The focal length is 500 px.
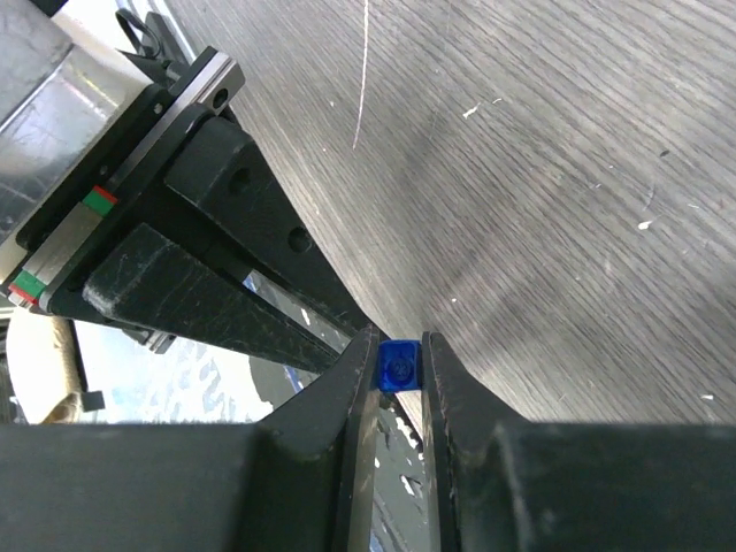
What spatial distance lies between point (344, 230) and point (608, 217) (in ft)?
0.443

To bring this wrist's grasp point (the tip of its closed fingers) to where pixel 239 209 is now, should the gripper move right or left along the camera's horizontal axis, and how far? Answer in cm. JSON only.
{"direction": "left", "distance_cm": 4.2}

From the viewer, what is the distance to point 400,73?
0.700 ft

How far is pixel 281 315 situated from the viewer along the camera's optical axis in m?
0.162

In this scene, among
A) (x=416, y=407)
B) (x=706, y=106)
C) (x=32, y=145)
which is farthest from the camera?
(x=416, y=407)

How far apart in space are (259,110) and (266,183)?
0.198 m

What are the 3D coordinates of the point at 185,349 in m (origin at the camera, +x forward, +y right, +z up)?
(0.428, -0.152, -0.061)

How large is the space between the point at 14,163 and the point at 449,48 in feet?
0.528

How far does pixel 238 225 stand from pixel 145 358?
17.62 inches

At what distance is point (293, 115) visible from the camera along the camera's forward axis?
283 mm

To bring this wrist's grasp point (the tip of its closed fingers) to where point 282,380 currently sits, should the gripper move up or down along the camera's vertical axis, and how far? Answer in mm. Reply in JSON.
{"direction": "down", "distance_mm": 42}

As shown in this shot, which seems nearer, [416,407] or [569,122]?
[569,122]

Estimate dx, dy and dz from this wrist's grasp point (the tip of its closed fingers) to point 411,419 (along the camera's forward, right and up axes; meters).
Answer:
(0.068, 0.010, -0.043)

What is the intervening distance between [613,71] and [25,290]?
0.534 feet

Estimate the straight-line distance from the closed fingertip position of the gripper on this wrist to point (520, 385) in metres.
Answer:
0.053

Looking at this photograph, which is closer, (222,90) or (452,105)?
(222,90)

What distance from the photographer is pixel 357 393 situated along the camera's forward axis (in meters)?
0.095

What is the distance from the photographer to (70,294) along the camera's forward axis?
0.386 feet

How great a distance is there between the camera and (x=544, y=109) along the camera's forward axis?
159 mm

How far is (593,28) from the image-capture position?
145 mm

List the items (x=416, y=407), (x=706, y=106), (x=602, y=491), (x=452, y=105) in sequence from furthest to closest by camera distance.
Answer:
(x=416, y=407) → (x=452, y=105) → (x=706, y=106) → (x=602, y=491)

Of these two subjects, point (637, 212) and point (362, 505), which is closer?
point (362, 505)

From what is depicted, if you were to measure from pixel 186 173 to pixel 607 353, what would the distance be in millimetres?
127

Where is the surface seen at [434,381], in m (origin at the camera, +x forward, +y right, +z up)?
(0.100, 0.014, -0.021)

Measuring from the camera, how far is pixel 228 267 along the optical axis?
0.487 ft

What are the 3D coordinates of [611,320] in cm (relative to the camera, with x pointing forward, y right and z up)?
(14.4, 7.3, -1.3)

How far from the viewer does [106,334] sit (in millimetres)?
655
